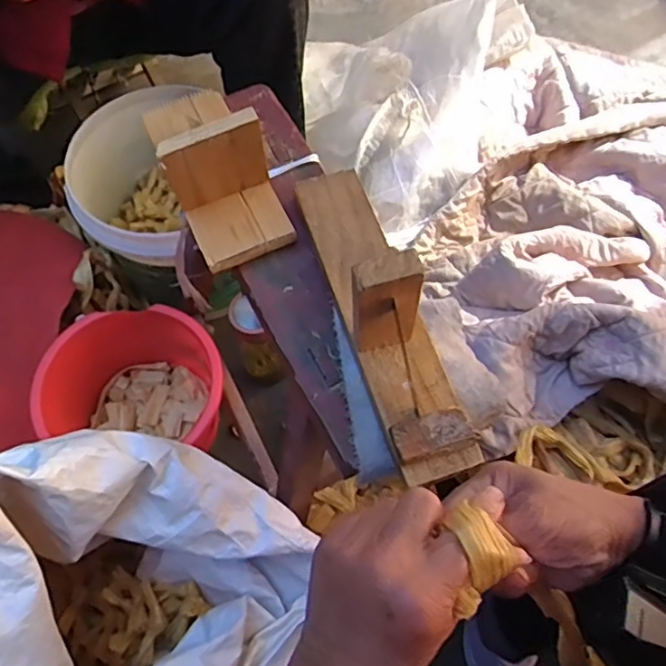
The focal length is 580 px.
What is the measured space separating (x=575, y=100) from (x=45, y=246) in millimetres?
930

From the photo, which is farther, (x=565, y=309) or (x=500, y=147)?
(x=500, y=147)

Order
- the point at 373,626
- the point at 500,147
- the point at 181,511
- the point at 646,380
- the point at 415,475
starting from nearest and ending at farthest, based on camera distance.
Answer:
the point at 373,626
the point at 415,475
the point at 181,511
the point at 646,380
the point at 500,147

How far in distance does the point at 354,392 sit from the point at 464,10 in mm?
829

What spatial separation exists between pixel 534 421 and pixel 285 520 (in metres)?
0.339

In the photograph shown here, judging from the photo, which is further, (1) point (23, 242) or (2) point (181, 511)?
(1) point (23, 242)

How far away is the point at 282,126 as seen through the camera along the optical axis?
1.867 ft

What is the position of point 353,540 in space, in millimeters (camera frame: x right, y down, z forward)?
(11, 109, 303)

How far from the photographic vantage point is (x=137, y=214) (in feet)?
2.928

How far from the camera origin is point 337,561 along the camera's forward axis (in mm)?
300

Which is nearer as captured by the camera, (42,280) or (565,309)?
(565,309)

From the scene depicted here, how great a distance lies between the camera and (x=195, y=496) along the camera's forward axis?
52.9 cm

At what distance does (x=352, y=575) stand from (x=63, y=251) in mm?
671

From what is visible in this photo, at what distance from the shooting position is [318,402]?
0.446m

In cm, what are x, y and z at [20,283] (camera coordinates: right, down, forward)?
(-39.8, -6.3, 73.3)

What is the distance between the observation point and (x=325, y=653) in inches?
11.57

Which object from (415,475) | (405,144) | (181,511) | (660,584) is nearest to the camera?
(660,584)

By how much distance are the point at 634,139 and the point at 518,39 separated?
0.261m

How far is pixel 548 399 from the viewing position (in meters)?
0.720

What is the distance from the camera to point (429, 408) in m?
0.423

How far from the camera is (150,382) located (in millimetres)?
847

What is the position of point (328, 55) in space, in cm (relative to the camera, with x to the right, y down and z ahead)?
(-0.8, -54.7, 113.8)

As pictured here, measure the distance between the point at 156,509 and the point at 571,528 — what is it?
0.364m
